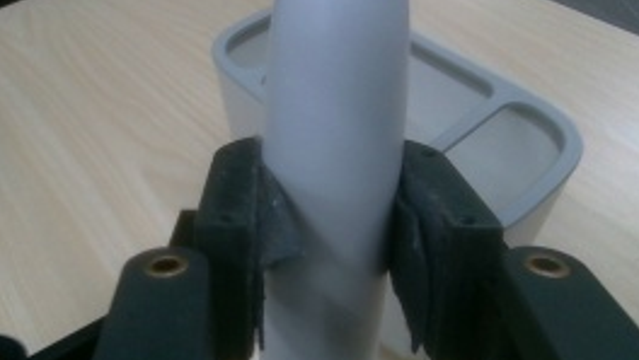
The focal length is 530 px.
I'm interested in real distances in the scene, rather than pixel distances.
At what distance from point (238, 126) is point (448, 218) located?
0.179 meters

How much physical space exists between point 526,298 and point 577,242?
258 millimetres

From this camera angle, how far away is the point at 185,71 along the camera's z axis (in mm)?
395

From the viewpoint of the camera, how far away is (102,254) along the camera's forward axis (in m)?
0.292

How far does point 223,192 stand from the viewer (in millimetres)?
81

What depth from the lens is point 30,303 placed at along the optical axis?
0.897ft

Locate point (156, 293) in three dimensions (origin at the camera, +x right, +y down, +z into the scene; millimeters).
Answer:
(-20, 14, 63)

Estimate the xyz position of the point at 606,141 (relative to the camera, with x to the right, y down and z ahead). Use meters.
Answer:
(0.179, -0.025, 0.344)

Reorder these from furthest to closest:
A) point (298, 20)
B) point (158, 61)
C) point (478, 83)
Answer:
point (158, 61), point (478, 83), point (298, 20)

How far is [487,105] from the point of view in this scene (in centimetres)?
20.5

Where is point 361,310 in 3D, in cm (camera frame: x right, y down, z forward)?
(0.7, 2.3, 9.6)

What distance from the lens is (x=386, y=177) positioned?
3.51 inches

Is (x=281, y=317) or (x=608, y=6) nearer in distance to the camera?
(x=281, y=317)

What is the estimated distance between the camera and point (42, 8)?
45.9cm

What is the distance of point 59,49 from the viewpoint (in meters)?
0.416

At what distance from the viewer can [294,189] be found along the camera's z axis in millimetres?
88

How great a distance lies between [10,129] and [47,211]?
90mm

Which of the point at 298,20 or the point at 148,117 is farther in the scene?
the point at 148,117

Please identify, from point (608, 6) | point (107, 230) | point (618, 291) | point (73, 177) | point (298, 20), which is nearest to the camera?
point (298, 20)

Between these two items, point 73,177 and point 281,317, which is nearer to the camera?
point 281,317

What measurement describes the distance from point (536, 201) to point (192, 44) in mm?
322

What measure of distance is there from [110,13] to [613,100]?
1.331 ft

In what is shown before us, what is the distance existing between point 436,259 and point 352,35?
3.5 centimetres
